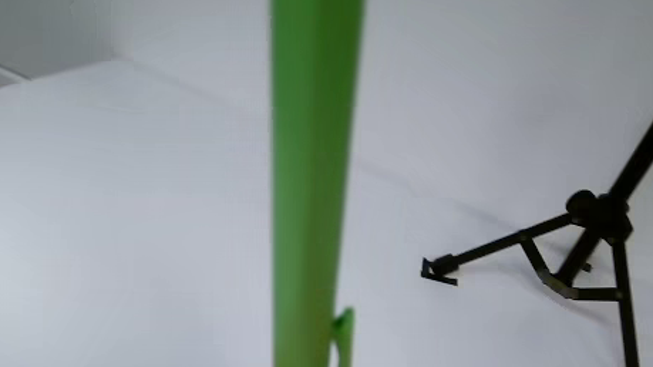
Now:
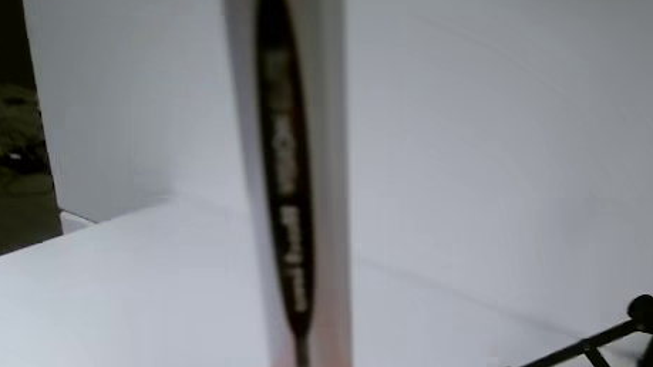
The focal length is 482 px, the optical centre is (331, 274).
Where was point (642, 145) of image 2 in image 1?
[610, 35]
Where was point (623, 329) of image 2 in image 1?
[559, 222]
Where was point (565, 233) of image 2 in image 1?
[522, 125]
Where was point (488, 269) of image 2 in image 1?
[444, 158]
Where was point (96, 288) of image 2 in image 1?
[31, 151]
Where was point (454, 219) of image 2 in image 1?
[415, 103]
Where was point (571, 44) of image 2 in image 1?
out of view
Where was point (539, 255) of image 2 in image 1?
[494, 146]
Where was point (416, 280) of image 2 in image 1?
[372, 166]
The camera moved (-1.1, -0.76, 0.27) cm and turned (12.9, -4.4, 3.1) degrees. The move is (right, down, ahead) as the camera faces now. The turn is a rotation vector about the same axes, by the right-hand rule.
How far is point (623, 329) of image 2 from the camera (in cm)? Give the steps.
Same point in image 1: (559, 222)
Lens distortion: small
Without the rotation = (559, 222) rotated by (-12.9, 4.4, -3.1) degrees = (605, 317)
Disparity in x = 605 - 623 = -18 px
Pixels from centre = 605 - 331 = 274 px
Depth = (focal length * move right - pixels from centre * move ahead) / disparity = (482 * (-1.1) - 274 * 0.27) / (-18) = (-530.2 - 73.98) / (-18) = -604.18 / (-18) = 33.6 cm
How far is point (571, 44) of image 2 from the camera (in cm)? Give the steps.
Same point in image 1: out of view, so can't triangulate
Depth ≈ 38.6 cm
